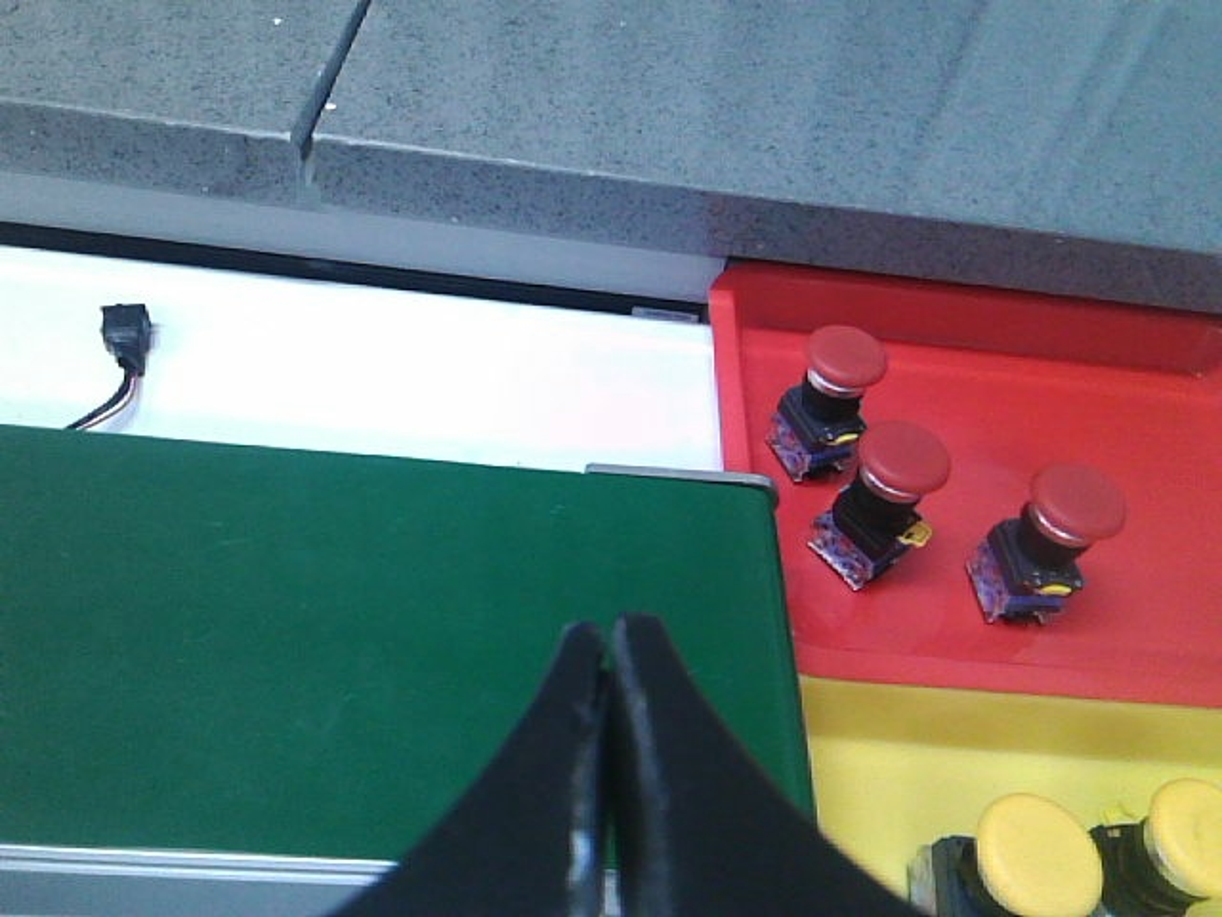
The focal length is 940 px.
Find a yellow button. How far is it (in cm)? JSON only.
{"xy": [1037, 858], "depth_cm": 28.4}
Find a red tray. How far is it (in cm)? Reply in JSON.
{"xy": [1028, 381], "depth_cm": 53.9}
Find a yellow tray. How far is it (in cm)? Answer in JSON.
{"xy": [909, 763], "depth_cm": 37.9}
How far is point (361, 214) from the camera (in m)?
0.496
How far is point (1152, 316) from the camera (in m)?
0.521
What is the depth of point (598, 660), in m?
0.100
